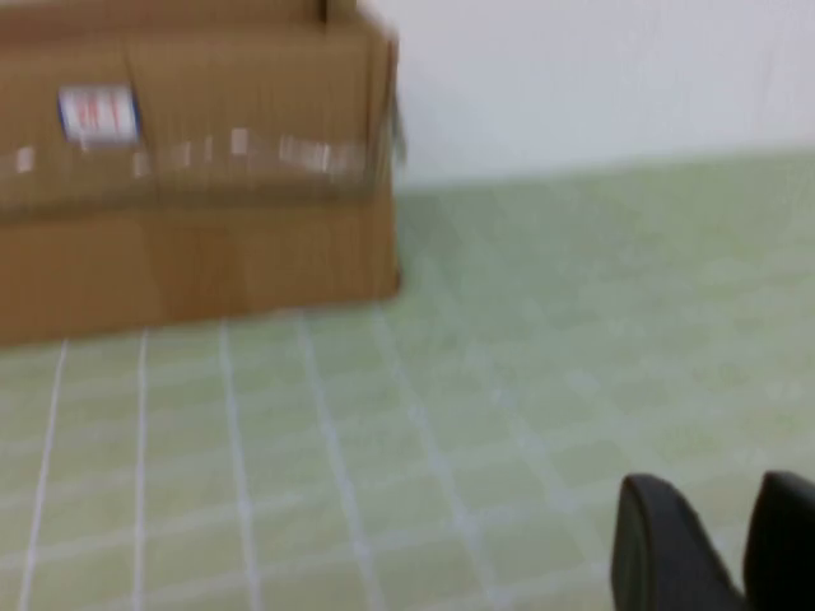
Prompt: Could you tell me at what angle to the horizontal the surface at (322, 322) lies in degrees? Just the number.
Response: 0

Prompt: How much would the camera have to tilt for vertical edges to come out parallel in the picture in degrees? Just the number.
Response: 33

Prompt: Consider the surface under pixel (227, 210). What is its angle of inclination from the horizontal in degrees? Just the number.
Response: 81

